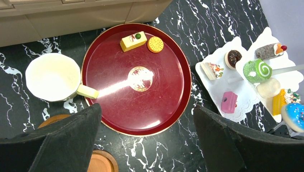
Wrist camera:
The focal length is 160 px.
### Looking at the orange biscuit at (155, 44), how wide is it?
My estimate is 5 cm.

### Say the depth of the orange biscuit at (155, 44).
The depth is 45 cm.

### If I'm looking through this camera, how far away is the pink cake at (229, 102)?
The camera is 50 cm from the pink cake at (229, 102).

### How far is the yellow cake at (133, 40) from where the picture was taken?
40 cm from the camera.

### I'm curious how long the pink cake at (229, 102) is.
Maybe 7 cm.

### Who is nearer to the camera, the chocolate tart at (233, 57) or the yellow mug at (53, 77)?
That's the yellow mug.

